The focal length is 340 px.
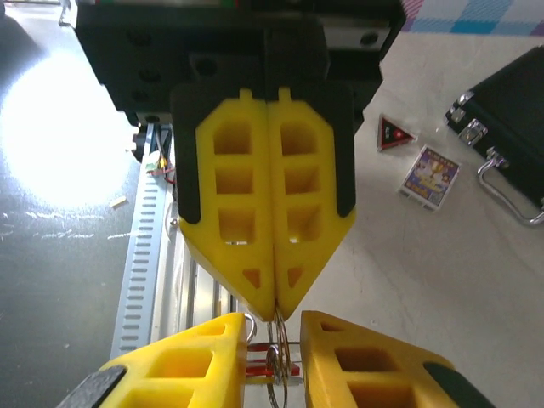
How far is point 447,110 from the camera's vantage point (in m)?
0.544

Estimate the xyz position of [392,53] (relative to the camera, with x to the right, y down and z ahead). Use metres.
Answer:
(0.223, -0.271, 0.594)

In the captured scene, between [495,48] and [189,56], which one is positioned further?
[495,48]

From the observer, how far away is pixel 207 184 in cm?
8.9

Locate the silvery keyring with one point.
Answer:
[276, 353]

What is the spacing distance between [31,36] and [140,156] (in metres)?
0.317

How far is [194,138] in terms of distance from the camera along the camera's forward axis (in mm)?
89

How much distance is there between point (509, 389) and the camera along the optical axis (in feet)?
1.228

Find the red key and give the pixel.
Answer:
(270, 371)

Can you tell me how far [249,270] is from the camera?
9.2 centimetres

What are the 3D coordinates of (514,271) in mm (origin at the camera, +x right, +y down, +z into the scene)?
(323, 87, 433)

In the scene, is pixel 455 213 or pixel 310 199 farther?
pixel 455 213

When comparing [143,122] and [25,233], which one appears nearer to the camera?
[143,122]

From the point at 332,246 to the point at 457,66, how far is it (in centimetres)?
64.3

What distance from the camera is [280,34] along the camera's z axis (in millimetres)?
97

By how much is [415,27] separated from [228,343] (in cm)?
78.6

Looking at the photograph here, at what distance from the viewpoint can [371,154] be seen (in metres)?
0.499

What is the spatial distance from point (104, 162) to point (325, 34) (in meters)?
0.442

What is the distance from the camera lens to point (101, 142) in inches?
18.91
